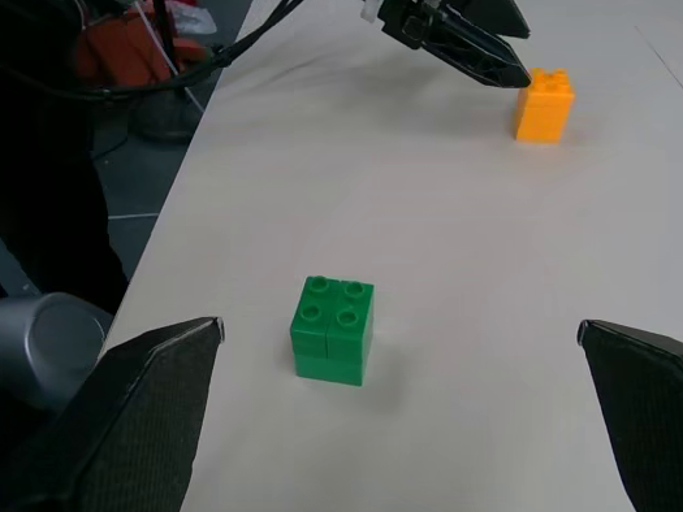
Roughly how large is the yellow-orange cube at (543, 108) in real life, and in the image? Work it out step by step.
Actual size ≈ 4.4 cm
Edges: (535, 141), (552, 72)
Size in the image = √((552 − 535)² + (141 − 72)²) = 71 px
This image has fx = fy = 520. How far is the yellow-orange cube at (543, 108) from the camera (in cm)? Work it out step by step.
Distance from the camera = focal length × actual size / size in the image = 520 × 4.4 / 71 = 32.2 cm
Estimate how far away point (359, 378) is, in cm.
21.8
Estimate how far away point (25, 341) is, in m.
0.36
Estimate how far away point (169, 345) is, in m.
0.08
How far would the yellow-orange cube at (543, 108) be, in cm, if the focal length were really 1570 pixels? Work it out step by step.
Distance from the camera = focal length × actual size / size in the image = 1570 × 4.4 / 71 = 97.3 cm
